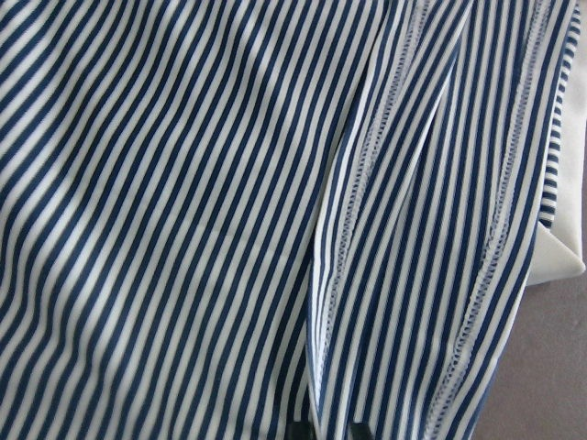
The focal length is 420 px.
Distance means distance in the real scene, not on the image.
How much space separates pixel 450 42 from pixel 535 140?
62 millimetres

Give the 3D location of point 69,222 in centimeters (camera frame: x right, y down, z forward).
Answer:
(-8.7, 0.1, 16.4)

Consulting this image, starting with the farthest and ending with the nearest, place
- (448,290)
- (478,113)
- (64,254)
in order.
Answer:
(478,113)
(448,290)
(64,254)

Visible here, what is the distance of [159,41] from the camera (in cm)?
19.1

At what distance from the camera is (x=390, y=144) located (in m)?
0.196

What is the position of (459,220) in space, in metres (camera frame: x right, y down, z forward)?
(0.074, 0.001, 0.190)

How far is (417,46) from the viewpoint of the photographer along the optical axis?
20.9 cm

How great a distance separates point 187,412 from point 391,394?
81 mm

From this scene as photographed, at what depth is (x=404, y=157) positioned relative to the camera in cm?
19.4

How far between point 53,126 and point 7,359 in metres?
0.092

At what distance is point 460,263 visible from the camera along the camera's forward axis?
7.29 inches

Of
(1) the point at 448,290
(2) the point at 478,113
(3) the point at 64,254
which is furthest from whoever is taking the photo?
(2) the point at 478,113

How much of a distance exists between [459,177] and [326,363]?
0.339 feet

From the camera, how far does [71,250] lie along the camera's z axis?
16.2 centimetres

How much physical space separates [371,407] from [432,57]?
0.535 ft

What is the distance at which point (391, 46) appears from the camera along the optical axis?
20.5 cm

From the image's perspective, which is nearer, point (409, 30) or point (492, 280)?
point (492, 280)

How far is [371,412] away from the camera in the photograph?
171mm

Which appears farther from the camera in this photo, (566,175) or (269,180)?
(566,175)

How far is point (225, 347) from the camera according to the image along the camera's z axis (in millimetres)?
166

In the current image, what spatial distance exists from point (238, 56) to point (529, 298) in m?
0.180

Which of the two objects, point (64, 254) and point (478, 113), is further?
point (478, 113)

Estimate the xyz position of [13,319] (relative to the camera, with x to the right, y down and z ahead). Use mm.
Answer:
(-105, 38, 158)
